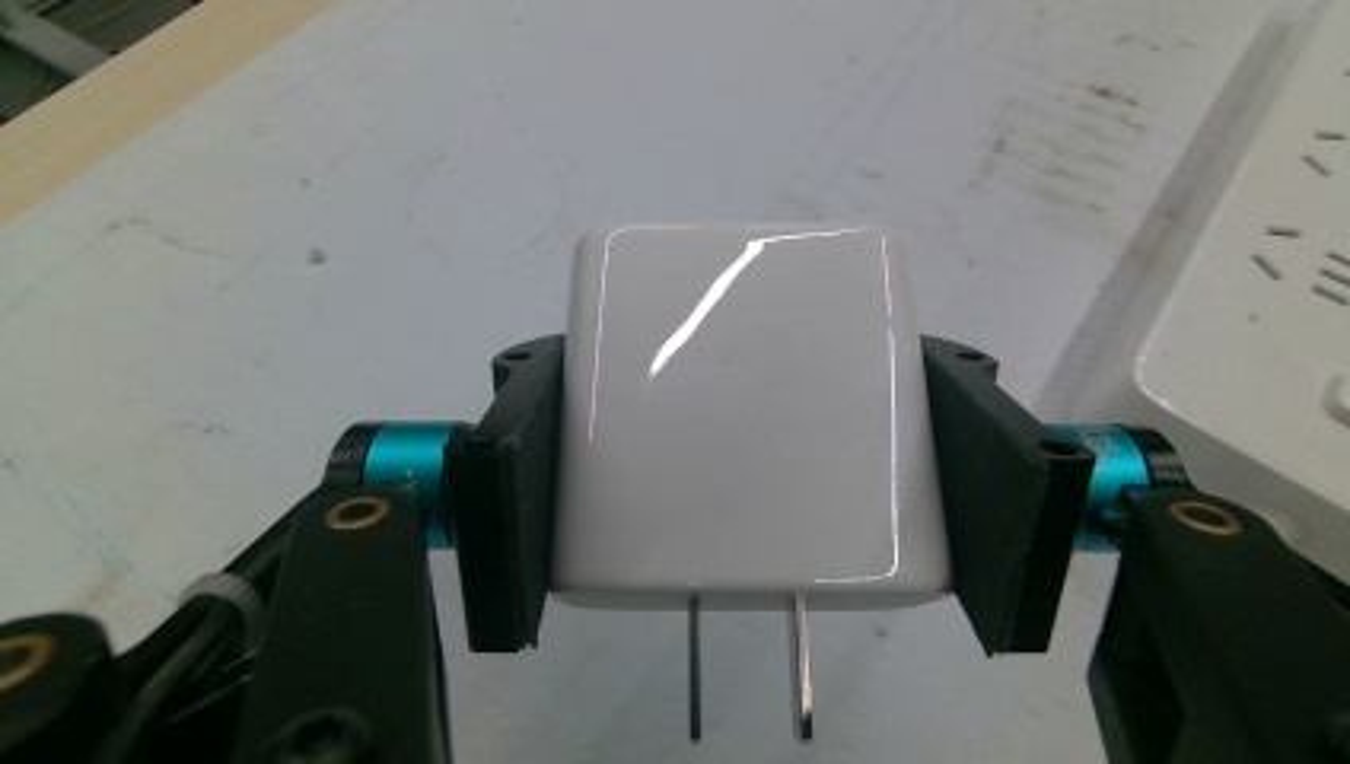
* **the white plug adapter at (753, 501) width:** 48 millimeters
